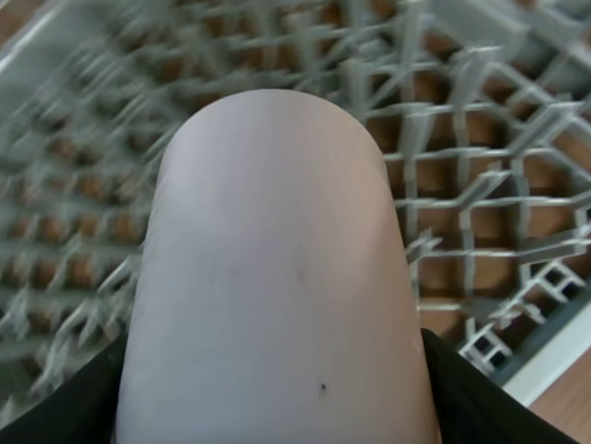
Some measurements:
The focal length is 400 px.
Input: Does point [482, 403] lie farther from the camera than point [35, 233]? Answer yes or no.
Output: No
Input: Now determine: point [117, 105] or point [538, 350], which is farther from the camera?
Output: point [117, 105]
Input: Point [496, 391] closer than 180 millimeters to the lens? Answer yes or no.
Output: Yes
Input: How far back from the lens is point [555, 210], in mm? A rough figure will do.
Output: 284
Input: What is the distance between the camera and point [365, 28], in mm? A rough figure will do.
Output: 324
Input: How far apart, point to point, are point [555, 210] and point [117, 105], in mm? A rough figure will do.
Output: 366
